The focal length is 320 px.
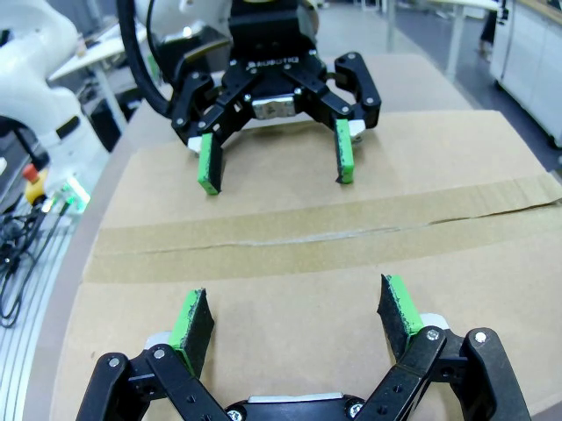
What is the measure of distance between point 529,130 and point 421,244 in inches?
85.88

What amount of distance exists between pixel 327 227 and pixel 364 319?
60mm

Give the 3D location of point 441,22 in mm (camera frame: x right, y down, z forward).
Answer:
(2034, -2494, 3174)

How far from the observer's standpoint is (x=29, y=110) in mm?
410

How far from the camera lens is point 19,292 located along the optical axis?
0.48 m

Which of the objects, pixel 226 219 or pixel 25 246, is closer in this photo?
pixel 226 219

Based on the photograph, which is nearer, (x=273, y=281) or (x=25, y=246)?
(x=273, y=281)

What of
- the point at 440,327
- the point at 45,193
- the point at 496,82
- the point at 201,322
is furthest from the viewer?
the point at 496,82

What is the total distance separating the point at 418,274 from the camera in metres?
0.16

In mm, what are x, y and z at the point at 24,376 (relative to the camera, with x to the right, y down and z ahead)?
(-440, 271, 370)

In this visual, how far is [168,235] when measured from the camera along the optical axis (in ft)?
0.65

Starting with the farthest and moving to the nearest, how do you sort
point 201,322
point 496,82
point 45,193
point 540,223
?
point 496,82 > point 45,193 > point 540,223 > point 201,322

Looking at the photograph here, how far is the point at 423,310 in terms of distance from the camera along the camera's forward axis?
0.14 meters

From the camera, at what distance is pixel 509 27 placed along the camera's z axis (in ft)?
4.84

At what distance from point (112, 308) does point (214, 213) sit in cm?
8.8

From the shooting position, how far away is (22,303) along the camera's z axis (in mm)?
469

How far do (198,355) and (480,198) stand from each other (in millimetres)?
187

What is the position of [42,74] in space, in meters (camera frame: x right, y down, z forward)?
(-0.418, -0.252, 0.409)

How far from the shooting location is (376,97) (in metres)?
0.20

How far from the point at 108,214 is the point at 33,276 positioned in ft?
1.61

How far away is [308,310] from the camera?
0.15 m

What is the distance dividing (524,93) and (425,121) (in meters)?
2.17

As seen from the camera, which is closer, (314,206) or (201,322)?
(201,322)
